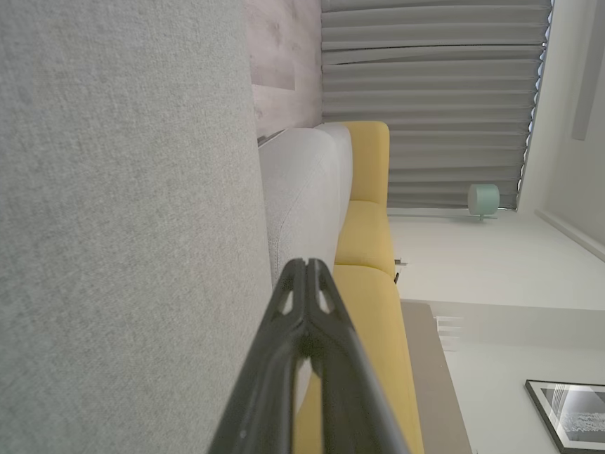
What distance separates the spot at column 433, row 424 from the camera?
1.207 m.
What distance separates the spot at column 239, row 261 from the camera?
0.288 m.
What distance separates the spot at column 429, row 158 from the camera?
3.433 m.
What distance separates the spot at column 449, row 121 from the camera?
3.291 m.
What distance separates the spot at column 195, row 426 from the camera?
0.211 m.
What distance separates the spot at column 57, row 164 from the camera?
0.118 m.
